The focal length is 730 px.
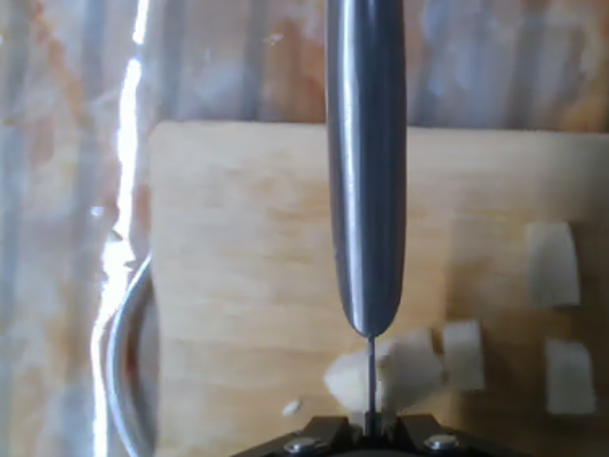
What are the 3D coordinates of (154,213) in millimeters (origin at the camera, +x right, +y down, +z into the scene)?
(-66, -7, 336)

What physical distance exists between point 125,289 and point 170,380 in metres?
0.051

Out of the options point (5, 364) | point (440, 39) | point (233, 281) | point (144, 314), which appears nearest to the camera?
point (440, 39)

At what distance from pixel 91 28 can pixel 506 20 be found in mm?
191

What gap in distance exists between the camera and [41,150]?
0.370m

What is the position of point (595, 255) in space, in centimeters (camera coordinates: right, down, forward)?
(11.4, 1.1, 27.7)

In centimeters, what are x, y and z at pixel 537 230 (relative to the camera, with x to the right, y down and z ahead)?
(9.2, 0.1, 28.3)

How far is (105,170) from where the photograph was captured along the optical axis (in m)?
0.360

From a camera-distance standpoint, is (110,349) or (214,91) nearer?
(214,91)

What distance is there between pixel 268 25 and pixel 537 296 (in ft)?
0.543

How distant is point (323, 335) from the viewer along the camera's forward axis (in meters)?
0.316

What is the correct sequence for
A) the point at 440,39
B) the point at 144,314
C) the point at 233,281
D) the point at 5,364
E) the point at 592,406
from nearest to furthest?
the point at 592,406 < the point at 440,39 < the point at 233,281 < the point at 144,314 < the point at 5,364

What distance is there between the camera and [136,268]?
0.361 meters

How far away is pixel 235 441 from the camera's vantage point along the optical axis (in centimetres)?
33.6

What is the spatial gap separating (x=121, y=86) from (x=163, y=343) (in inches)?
4.75

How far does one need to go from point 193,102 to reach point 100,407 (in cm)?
15.7

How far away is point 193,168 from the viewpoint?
0.327m

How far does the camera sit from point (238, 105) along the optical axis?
0.336 m

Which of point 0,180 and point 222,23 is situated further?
point 0,180

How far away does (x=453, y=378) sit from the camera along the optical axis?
0.925 feet

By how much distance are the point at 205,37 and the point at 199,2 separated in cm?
1.6

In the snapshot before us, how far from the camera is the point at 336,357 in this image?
1.026ft

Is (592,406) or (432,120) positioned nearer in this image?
(592,406)
